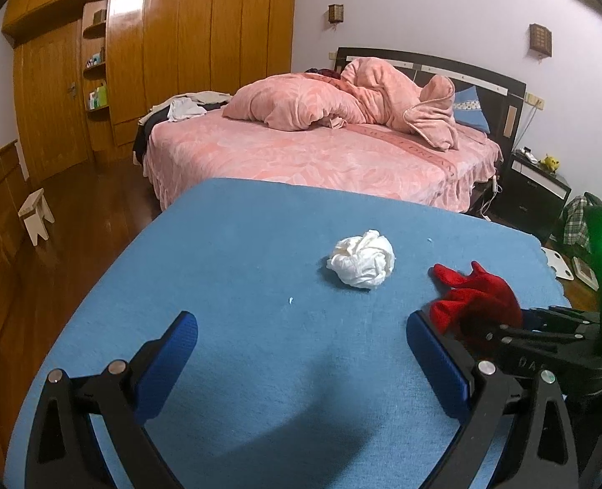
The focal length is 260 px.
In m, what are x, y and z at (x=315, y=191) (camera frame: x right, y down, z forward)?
(0.021, -0.076, 0.364)

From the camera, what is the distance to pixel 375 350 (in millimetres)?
174

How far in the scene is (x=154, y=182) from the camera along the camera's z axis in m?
1.111

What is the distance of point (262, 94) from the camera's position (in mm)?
838

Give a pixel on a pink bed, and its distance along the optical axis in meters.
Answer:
[321, 154], 0.643 meters

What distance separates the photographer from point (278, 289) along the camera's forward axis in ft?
0.718

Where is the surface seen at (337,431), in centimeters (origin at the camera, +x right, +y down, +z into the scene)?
(2.2, 11.5, 12.5)

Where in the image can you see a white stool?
(36, 217)

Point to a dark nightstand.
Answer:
[538, 187]

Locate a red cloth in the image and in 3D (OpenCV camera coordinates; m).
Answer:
(474,294), at (0.145, 0.042, 0.176)

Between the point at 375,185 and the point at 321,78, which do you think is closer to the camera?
the point at 375,185

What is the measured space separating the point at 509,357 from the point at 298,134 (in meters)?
0.835

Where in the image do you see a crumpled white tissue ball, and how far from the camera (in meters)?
[361, 263], 0.196 meters

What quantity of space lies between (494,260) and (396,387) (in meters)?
0.228

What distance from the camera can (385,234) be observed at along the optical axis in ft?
0.955

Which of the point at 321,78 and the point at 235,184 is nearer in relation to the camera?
the point at 235,184

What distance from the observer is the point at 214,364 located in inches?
6.26

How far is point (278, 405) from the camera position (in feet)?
0.456

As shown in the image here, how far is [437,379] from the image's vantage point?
0.243 ft

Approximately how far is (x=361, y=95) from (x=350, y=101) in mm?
112

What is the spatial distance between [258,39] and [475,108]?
8.449ft

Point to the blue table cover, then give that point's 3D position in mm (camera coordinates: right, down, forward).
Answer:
(238, 242), at (-67, -2, 270)

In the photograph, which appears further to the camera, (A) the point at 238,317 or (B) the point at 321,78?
(B) the point at 321,78
